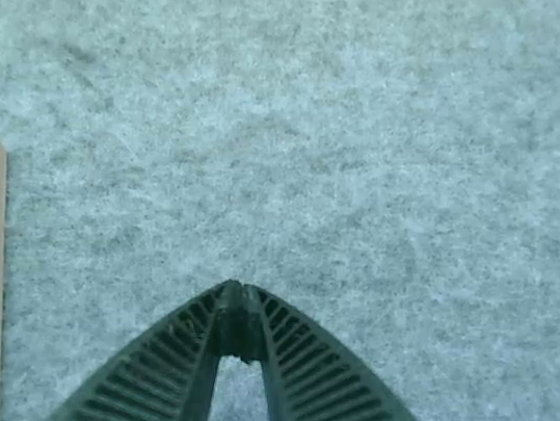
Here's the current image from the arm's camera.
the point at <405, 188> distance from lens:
167 millimetres.
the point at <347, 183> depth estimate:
167 millimetres.
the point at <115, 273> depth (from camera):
155 millimetres.
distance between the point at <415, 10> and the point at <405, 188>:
78 millimetres.
